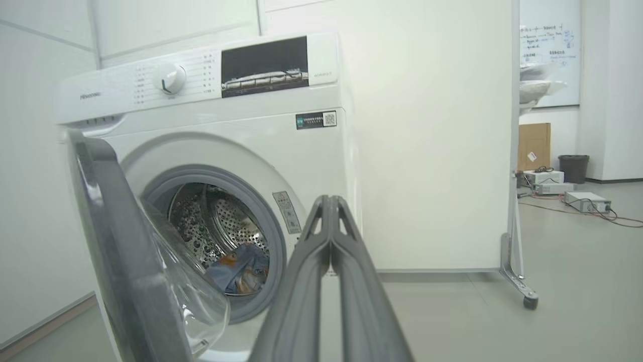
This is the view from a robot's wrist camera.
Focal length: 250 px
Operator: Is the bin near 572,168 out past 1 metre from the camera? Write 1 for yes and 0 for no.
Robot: 1
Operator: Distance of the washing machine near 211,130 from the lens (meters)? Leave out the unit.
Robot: 0.366
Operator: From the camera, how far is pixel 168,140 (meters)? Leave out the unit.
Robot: 0.398
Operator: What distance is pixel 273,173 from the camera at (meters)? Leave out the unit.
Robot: 0.410
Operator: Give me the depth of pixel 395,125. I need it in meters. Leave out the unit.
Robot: 0.910
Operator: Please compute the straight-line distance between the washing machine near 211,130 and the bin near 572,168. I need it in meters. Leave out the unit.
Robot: 3.304
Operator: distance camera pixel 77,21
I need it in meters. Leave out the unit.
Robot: 0.840
